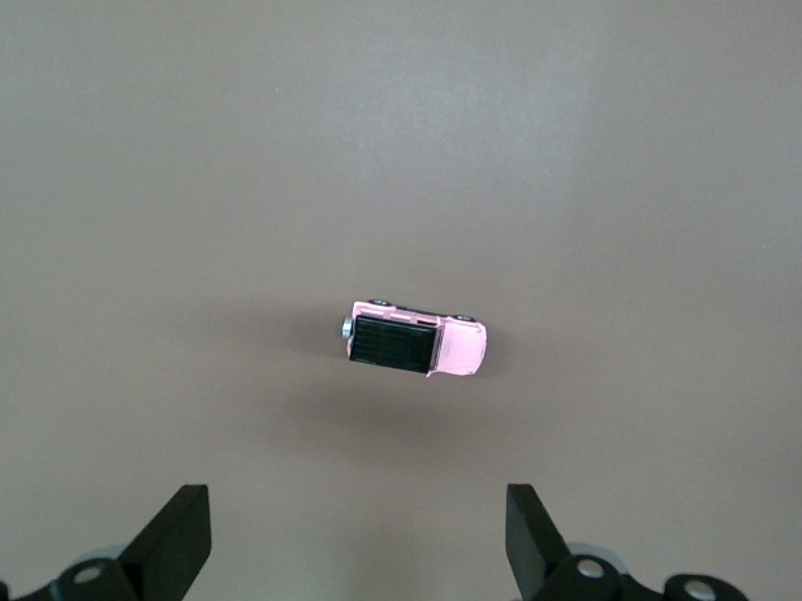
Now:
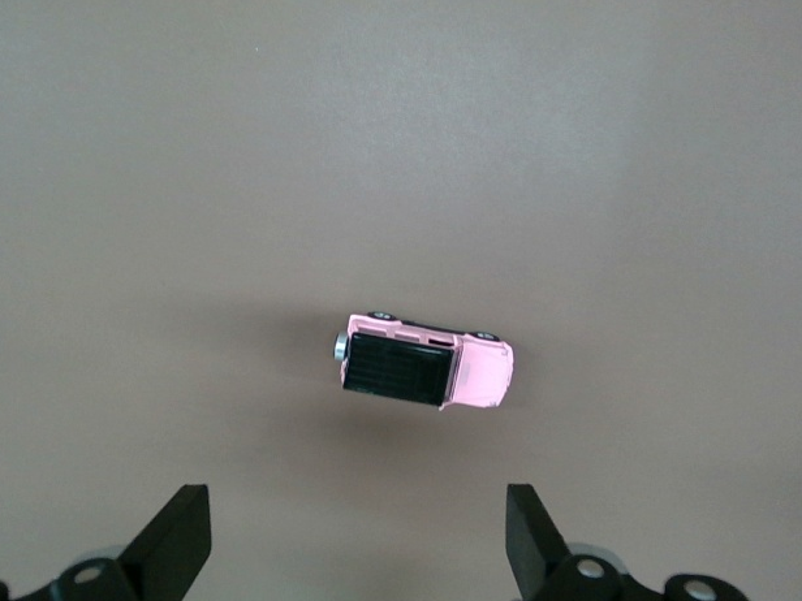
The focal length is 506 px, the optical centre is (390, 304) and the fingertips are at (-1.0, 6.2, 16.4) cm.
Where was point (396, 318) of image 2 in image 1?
[391, 304]
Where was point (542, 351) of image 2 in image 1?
[512, 331]
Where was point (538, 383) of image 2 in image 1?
[509, 356]
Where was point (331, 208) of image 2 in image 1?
[335, 217]
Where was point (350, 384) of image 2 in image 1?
[355, 356]
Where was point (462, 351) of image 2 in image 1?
[444, 330]
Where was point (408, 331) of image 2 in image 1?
[400, 314]
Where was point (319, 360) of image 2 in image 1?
[327, 341]
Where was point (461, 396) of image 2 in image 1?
[444, 365]
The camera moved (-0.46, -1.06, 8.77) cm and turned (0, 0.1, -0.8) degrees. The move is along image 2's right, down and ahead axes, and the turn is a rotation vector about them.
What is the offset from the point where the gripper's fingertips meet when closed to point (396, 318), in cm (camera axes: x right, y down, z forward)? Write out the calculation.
Same point in image 1: (391, 304)
Lens distortion: small, but there's too little parallax to triangulate reliably
Estimated depth ~ 38.7 cm
Right of the camera = (x - centre x) * depth / focal length = (396 - 390) * 38.7 / 506 = 0.5 cm
Down from the camera = (y - centre y) * depth / focal length = (318 - 304) * 38.7 / 506 = 1.1 cm
Offset = (right, down, depth) - fingertips = (0.5, 1.1, 38.7) - (-1.0, 6.2, 16.4) = (1.5, -5.1, 22.3) cm
Between the fingers? no
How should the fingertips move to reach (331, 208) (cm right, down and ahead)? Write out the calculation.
Same point in image 1: (335, 217)
Lens distortion: small
With the camera's turn undone = (335, 217) rotated by (0, -0.1, 0.8) degrees = (335, 216)
Parallax in y = 216 - 208 = 8 px, too small to triangulate
Estimated depth ~ 37.2 cm
Right of the camera = (x - centre x) * depth / focal length = (331 - 390) * 37.2 / 506 = -4.3 cm
Down from the camera = (y - centre y) * depth / focal length = (208 - 304) * 37.2 / 506 = -7.1 cm
Offset = (right, down, depth) - fingertips = (-4.3, -7.1, 37.2) - (-1.0, 6.2, 16.4) = (-3.3, -13.3, 20.8) cm
Between the fingers? no
